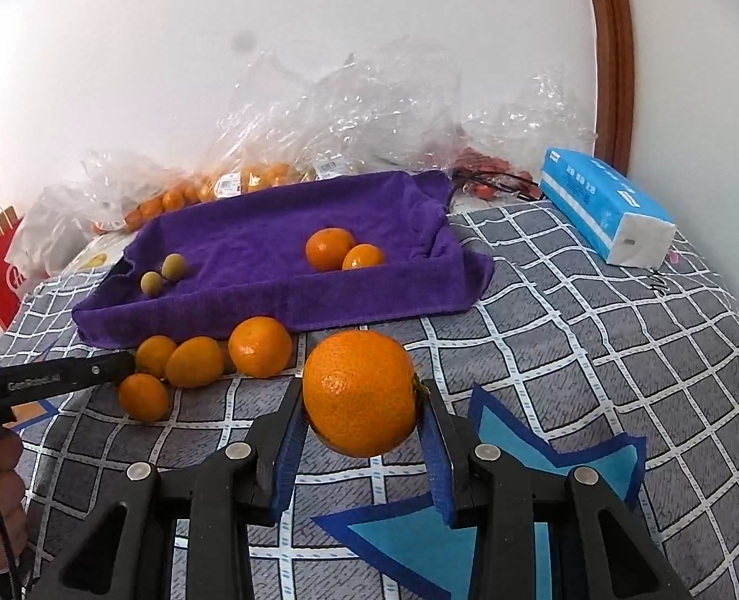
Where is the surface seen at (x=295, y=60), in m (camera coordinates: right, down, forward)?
(-0.115, -0.379, 0.426)

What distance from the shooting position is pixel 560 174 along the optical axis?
0.303m

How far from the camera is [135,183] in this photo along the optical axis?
0.399 meters

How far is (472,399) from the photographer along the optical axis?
0.172 metres

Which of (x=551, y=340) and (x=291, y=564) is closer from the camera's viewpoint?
(x=291, y=564)

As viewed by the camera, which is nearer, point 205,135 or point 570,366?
point 570,366

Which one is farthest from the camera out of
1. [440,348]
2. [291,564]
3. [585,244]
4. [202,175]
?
[202,175]

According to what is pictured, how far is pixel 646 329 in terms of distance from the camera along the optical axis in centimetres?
18.2

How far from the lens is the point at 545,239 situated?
0.282 meters

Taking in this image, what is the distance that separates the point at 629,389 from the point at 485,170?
0.326m

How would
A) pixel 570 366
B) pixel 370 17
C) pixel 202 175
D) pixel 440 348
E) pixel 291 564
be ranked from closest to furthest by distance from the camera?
pixel 291 564 → pixel 570 366 → pixel 440 348 → pixel 370 17 → pixel 202 175

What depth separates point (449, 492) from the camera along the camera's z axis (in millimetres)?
68

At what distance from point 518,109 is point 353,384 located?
48.3 centimetres

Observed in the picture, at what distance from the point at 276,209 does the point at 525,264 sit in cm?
28.2

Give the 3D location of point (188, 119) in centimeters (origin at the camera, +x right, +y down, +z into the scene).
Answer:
(-31.9, -32.1, 47.2)

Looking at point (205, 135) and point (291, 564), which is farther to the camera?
point (205, 135)

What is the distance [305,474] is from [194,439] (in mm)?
73

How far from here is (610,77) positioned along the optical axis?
1.218ft

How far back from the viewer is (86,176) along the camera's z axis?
1.096ft

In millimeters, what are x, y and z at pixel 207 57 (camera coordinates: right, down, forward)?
(-268, -408, 406)

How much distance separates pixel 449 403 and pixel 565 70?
59.1 centimetres

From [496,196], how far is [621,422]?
1.002ft

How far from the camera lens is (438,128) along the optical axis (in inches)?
14.17
